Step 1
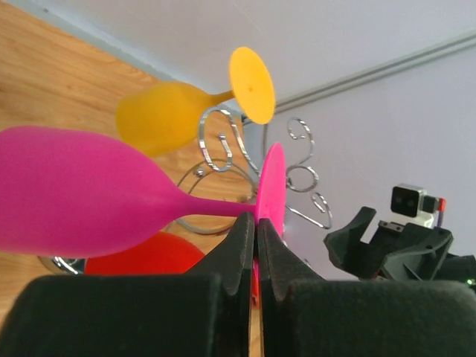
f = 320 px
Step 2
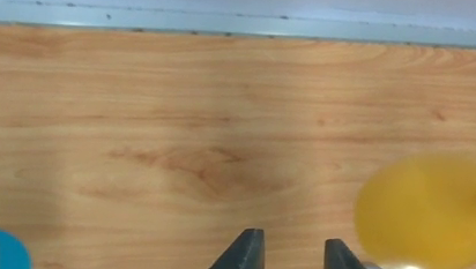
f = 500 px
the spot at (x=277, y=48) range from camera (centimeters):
55.9
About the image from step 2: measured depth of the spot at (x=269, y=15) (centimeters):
58.3
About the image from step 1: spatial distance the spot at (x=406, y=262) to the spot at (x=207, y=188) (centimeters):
50.7
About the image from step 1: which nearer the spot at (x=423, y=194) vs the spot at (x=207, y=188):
spot at (x=423, y=194)
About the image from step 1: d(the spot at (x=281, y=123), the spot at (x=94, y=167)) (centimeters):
87.0
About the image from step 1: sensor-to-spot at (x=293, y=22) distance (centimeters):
63.7
